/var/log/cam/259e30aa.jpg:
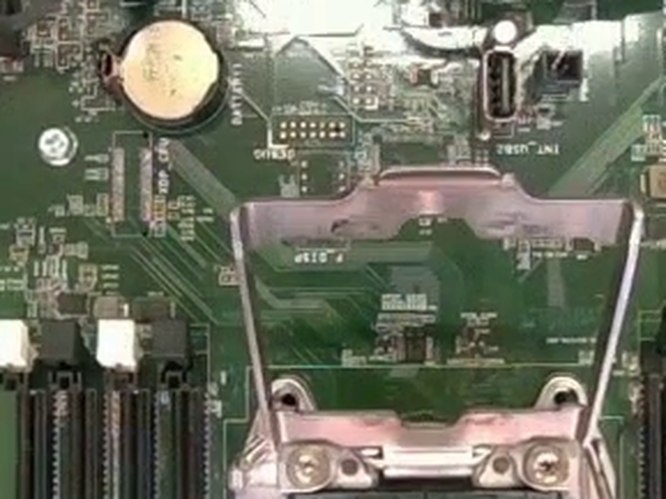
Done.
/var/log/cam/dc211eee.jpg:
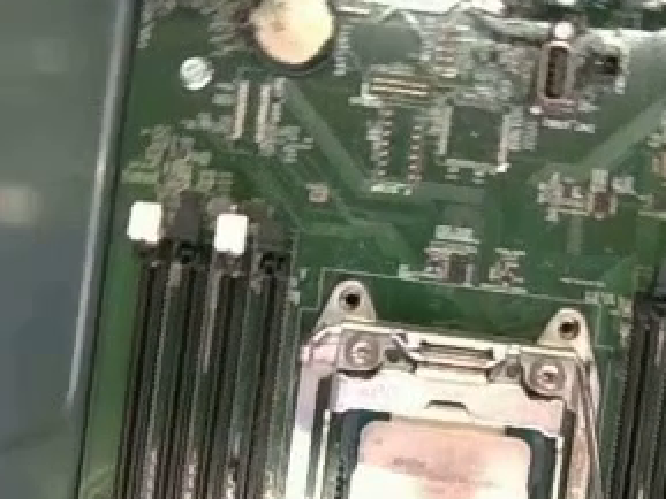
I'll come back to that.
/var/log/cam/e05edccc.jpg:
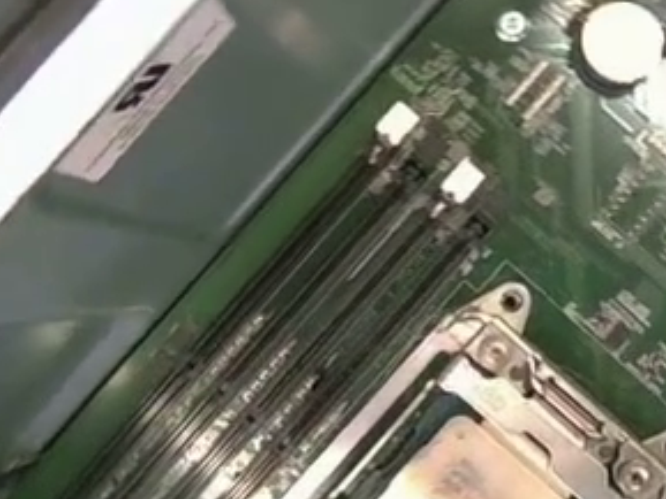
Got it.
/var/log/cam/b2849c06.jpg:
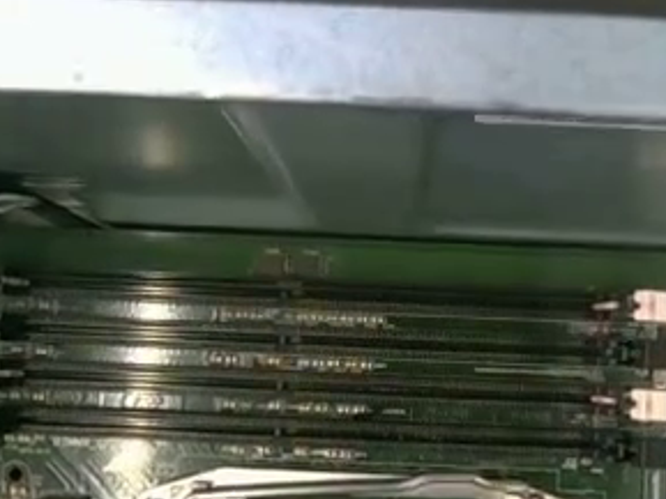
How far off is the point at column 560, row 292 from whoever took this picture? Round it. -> I'd estimate 20cm.
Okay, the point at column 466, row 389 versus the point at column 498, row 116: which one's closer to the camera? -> That's the point at column 498, row 116.
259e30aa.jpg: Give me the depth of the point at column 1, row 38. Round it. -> Roughly 19cm.
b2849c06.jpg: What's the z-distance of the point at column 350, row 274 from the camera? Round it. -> Estimated at 21cm.
